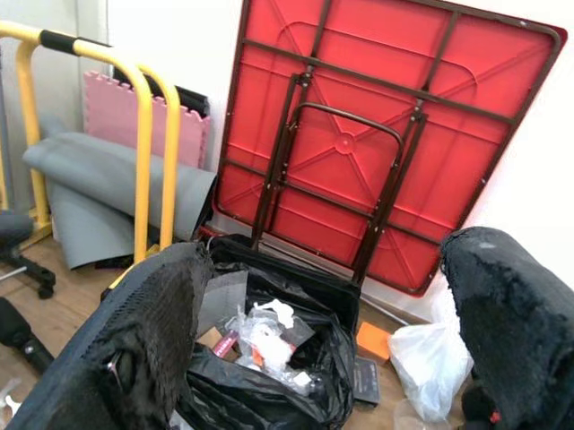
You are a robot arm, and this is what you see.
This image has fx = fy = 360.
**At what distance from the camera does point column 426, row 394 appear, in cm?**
Roughly 108.3 cm from the viewpoint.

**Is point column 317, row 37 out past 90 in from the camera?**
No.

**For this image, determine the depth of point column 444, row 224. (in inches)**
45.0 in, roughly.

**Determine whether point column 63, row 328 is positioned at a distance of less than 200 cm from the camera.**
Yes.

